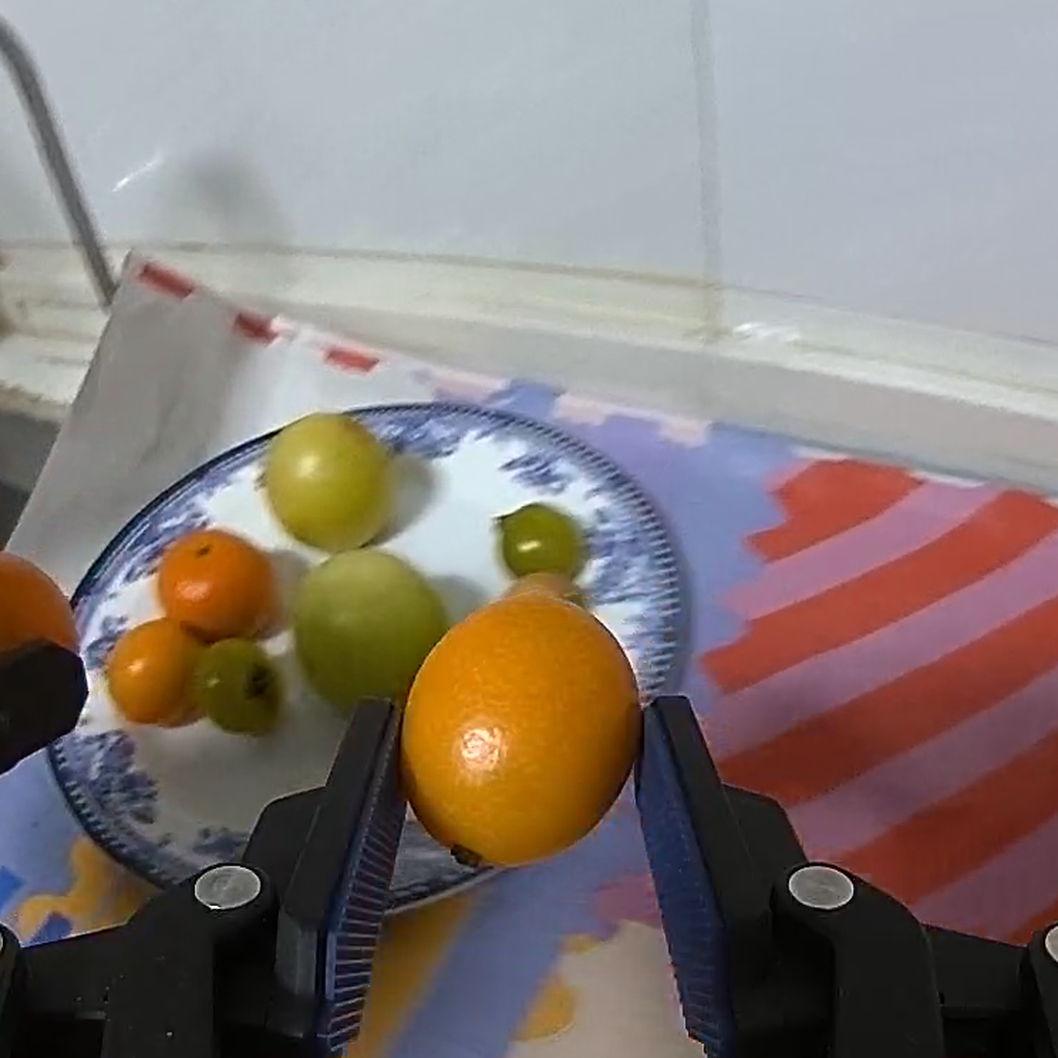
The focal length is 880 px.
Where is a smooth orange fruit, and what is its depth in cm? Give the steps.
Position in the image: (526, 704)
Endpoints: (460, 850), (581, 607)
Size in the image = √((581 - 460)² + (850 - 607)²) = 271 px
Real size ≈ 3.6 cm
Depth = focal length · real size / size in the image = 880 · 3.6 / 271 = 11.7 cm
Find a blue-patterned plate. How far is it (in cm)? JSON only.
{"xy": [171, 801], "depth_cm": 23.9}
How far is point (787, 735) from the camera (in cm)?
24.0
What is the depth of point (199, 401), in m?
0.366
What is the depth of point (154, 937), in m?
0.069
